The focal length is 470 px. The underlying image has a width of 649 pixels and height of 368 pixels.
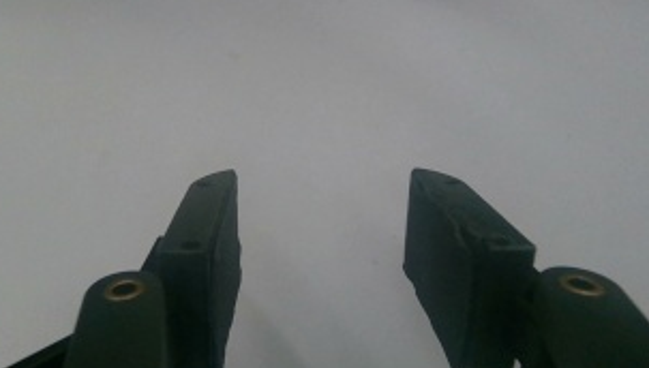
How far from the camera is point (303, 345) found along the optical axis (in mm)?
142

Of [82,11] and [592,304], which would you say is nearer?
[592,304]

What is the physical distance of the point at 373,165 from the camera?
0.630 feet

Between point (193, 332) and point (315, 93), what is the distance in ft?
0.532

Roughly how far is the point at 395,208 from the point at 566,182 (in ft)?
0.236

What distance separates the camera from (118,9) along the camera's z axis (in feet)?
0.843

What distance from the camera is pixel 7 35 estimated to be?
0.771 feet

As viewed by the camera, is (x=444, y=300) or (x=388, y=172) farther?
(x=388, y=172)

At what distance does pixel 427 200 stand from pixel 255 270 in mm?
84

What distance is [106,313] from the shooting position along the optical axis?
0.203ft

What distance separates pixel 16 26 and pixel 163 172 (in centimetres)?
14.6

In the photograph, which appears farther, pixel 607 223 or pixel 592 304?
pixel 607 223

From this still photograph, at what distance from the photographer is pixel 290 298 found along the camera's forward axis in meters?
0.152

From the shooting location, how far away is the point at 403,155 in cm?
19.7

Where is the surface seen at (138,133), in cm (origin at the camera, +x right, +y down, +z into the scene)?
(-8.1, -2.2, 19.5)

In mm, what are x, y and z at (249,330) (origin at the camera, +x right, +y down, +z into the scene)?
(-23, 46, 144)

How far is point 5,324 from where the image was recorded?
138mm

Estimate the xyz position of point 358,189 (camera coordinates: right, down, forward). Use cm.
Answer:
(1.3, 0.2, 18.3)

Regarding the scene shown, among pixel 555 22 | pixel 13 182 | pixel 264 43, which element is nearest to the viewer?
pixel 13 182

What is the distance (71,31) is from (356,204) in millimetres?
186

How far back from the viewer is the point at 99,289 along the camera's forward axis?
66mm

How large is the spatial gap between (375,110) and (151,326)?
169 mm

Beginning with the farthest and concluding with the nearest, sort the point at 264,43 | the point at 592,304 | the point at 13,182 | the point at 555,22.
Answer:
the point at 555,22 > the point at 264,43 > the point at 13,182 > the point at 592,304
